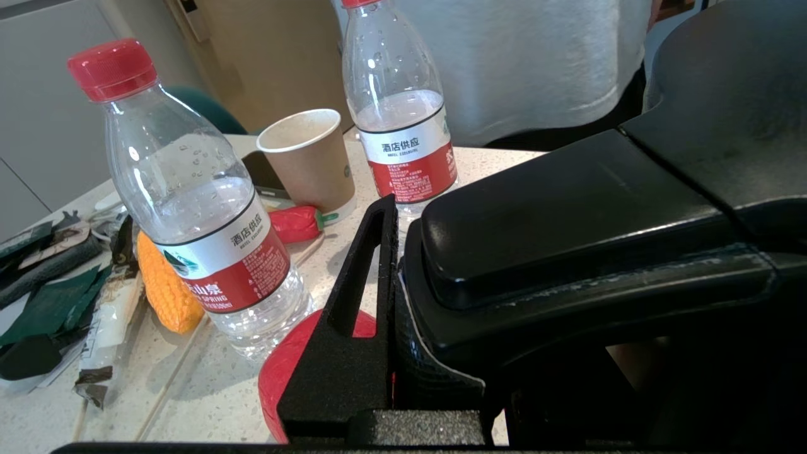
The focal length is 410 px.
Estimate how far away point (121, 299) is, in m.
0.34
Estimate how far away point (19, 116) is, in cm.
126.3
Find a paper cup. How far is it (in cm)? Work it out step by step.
Location: (315, 188)
Edge pixels: (278, 175), (348, 161)
Apparent span = sqrt((348 - 278)^2 + (175 - 161)^2) = 71 px
True span ≈ 6.5 cm
Distance = focal length * true span / apparent span = 410 * 6.5 / 71 = 37.5 cm
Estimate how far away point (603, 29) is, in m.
0.44
